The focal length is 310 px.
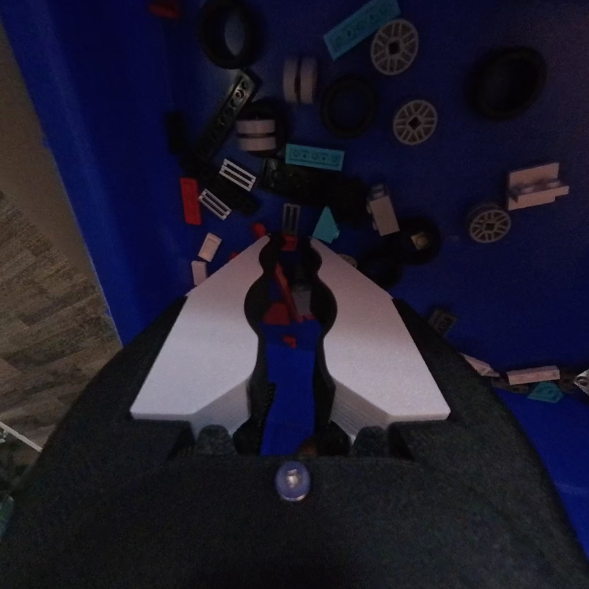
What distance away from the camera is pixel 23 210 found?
17.7 centimetres

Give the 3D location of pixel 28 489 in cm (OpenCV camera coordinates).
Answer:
(-4.5, 3.3, 5.5)

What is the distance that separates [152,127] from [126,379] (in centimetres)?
10.0

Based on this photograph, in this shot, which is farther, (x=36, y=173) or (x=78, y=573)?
(x=36, y=173)

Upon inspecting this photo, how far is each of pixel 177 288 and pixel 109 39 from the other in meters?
0.109

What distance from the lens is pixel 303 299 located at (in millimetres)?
165

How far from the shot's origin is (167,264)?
0.501ft

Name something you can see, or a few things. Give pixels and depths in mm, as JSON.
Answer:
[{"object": "blue bin", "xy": [522, 299], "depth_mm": 154}]

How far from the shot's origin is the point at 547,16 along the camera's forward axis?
8.9cm

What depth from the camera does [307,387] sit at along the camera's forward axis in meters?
0.189

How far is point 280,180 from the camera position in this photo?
0.133 m

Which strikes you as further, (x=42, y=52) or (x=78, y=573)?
(x=42, y=52)

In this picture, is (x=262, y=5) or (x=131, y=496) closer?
(x=131, y=496)

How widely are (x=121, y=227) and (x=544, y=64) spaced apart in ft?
0.499

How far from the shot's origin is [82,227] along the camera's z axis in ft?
0.368

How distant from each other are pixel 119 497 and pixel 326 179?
0.120m

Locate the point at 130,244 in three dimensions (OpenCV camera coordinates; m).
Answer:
(-0.066, -0.021, 0.123)

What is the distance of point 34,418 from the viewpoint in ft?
8.156
